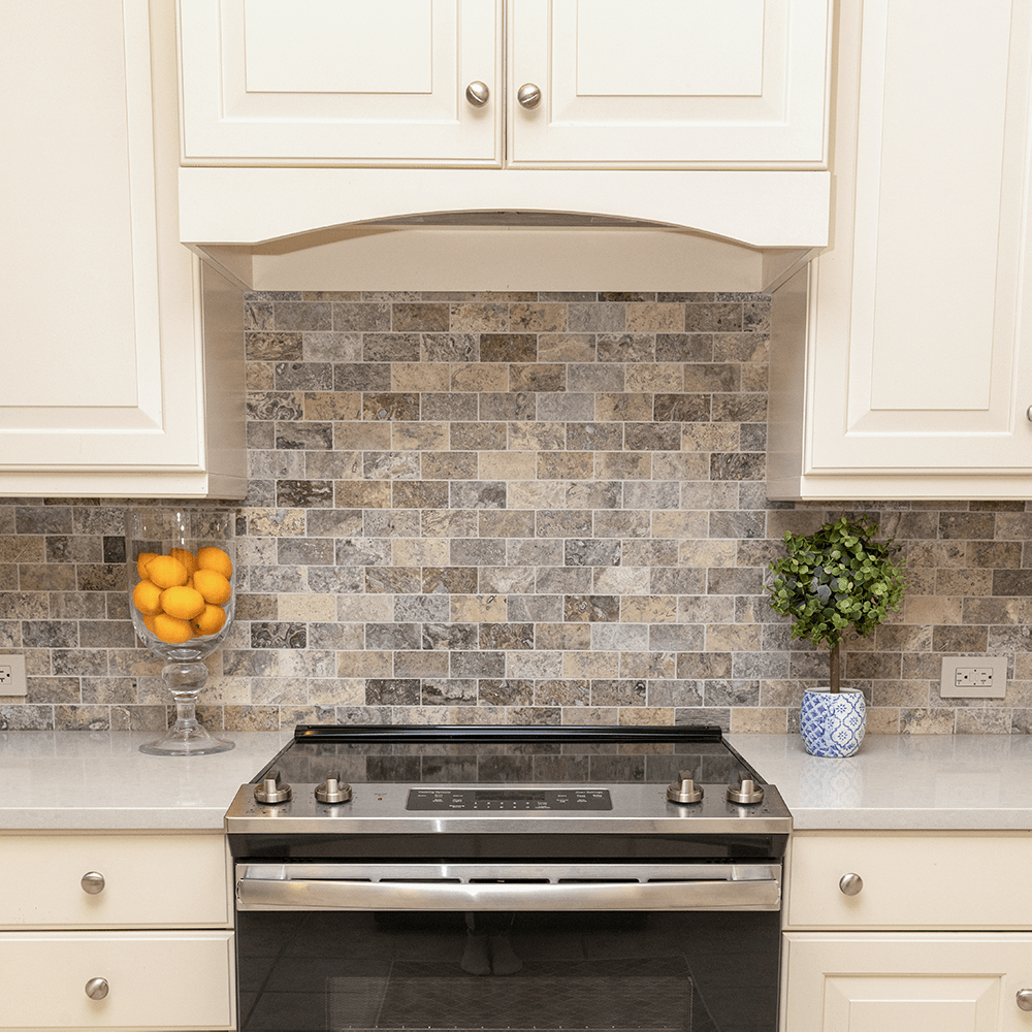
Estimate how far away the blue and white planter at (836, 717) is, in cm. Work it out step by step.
Opposite edges: (828, 686), (828, 757)
Physical size ~ 13.1 cm
Size in pixels = 757 - 686 = 71 px
Focal length ~ 860 px
Distance = focal length * physical size / size in pixels = 860 * 13.1 / 71 = 158.7 cm
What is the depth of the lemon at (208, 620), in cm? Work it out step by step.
Opposite edges: (192, 620), (226, 620)
Physical size ~ 6.2 cm
Size in pixels = 226 - 192 = 34 px
Distance = focal length * physical size / size in pixels = 860 * 6.2 / 34 = 156.8 cm
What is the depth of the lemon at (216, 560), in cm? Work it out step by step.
Opposite edges: (197, 563), (231, 563)
Physical size ~ 6.5 cm
Size in pixels = 231 - 197 = 34 px
Distance = focal length * physical size / size in pixels = 860 * 6.5 / 34 = 164.4 cm
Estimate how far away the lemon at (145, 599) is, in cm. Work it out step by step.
Opposite edges: (147, 580), (147, 613)
Physical size ~ 6.2 cm
Size in pixels = 613 - 580 = 33 px
Distance = focal length * physical size / size in pixels = 860 * 6.2 / 33 = 161.6 cm
